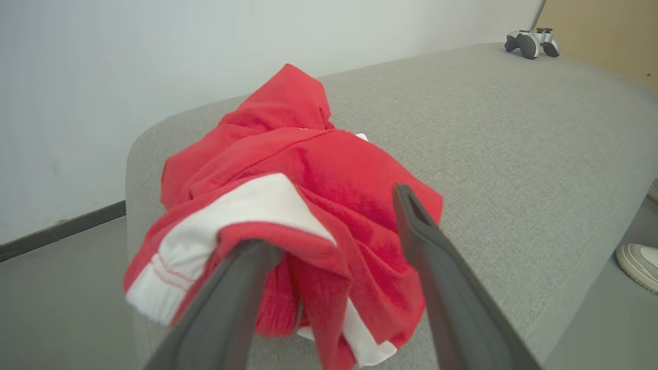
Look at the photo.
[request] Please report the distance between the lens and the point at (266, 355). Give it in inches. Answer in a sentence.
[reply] The point at (266, 355) lies at roughly 7.0 in from the camera.
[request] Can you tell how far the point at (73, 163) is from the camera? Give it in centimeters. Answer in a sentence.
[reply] Seen from the camera, the point at (73, 163) lies at a depth of 60.5 cm.
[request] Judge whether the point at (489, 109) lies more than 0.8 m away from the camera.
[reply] Nope
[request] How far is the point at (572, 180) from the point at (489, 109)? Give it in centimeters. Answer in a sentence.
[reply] distance from the point at (572, 180) to the point at (489, 109) is roughly 16.7 cm
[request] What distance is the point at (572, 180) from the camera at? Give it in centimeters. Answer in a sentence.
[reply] The point at (572, 180) sits 29.5 cm from the camera.
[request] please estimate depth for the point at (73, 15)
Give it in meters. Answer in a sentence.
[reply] The distance between the lens and the point at (73, 15) is 0.449 m.
